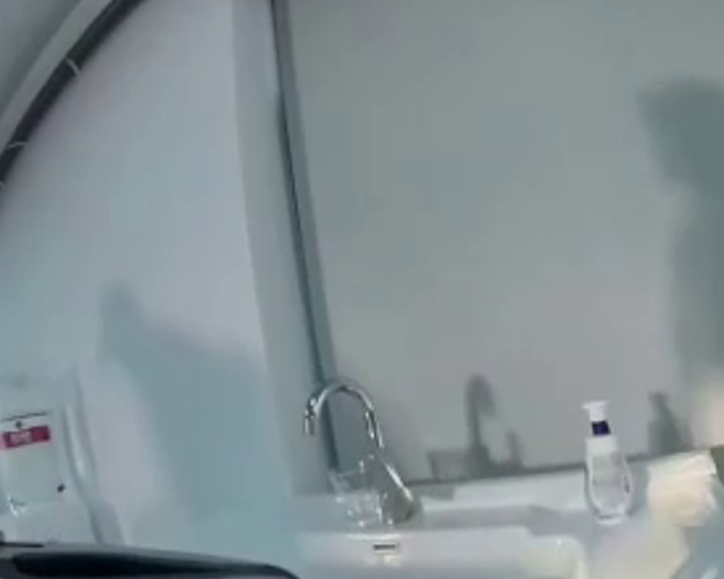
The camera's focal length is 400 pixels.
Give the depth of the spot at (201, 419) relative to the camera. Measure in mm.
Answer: Roughly 875 mm from the viewpoint.
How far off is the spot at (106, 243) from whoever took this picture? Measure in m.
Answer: 1.183 m or so.
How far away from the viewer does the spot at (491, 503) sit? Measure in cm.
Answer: Somewhere near 50.9 cm.
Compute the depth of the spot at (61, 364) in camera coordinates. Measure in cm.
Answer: Somewhere near 130.7 cm.
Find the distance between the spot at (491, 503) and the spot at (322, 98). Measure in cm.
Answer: About 100.1 cm, straight-line.
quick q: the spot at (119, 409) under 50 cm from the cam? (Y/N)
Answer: N
